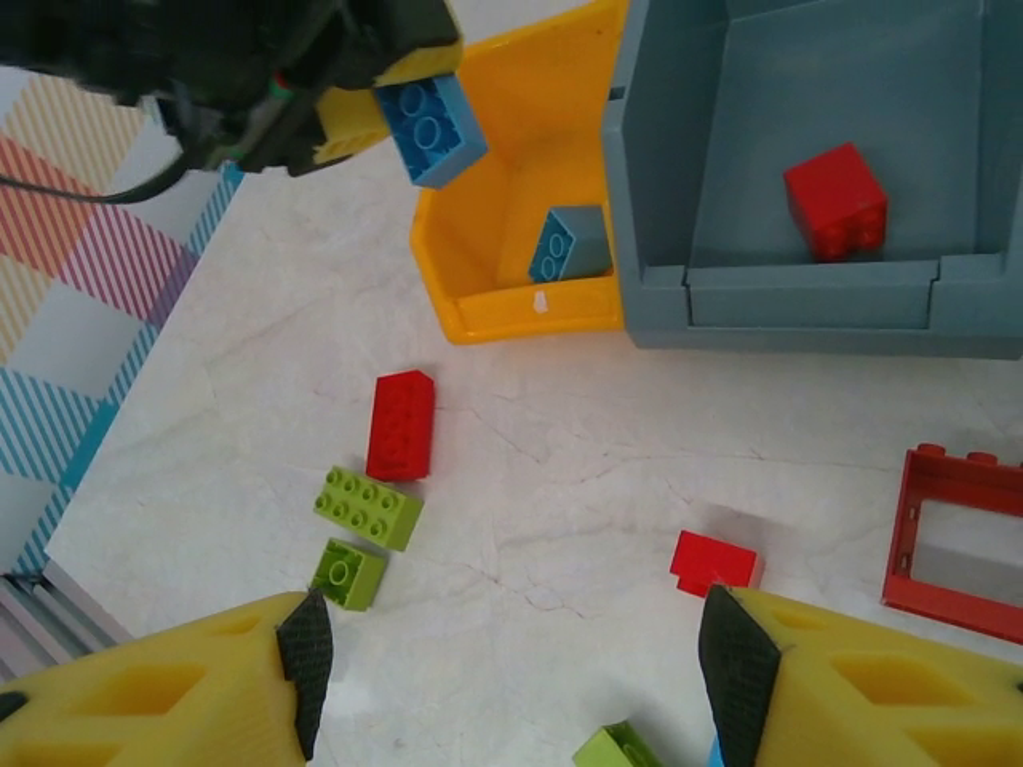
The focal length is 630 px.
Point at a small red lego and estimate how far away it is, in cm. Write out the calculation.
Position in the image: (713, 560)
Edges: (673, 557), (757, 583)
Size in the image = √((757 − 673)² + (583 − 557)²) = 88 px
True size ≈ 3.4 cm
Depth = focal length × true size ÷ size in the image = 630 × 3.4 ÷ 88 = 24.3 cm
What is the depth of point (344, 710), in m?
0.348
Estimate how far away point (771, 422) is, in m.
0.296
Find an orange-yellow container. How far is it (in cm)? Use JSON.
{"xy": [480, 304], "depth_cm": 35.1}
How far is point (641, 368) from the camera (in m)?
0.338
